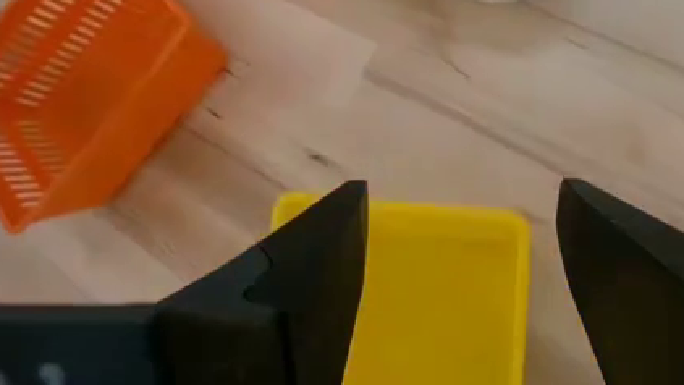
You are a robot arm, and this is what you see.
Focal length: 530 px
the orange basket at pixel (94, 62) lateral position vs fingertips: 23.0 centimeters left
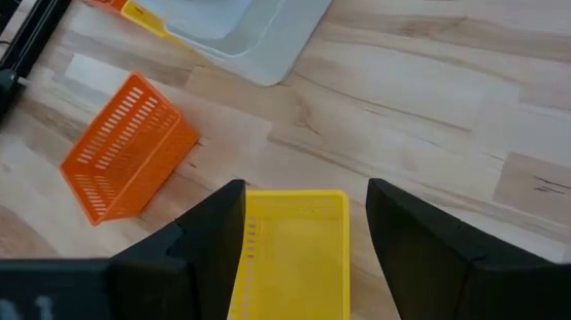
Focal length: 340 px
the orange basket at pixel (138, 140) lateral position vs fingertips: 19.5 centimeters left
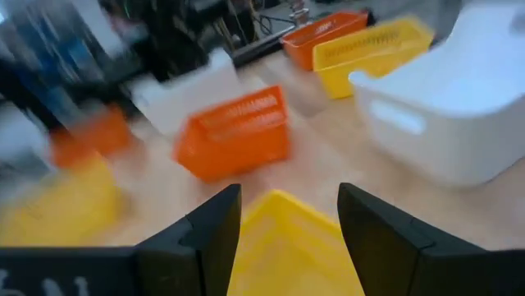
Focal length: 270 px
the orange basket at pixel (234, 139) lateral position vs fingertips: 4.7 centimeters left
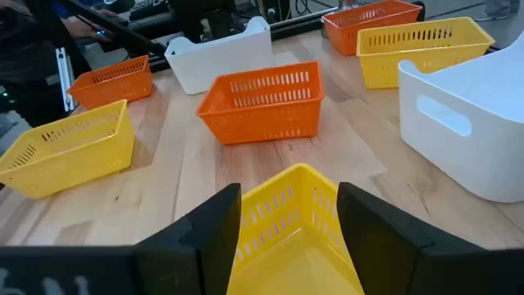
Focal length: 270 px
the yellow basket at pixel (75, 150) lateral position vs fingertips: 23.6 centimeters left
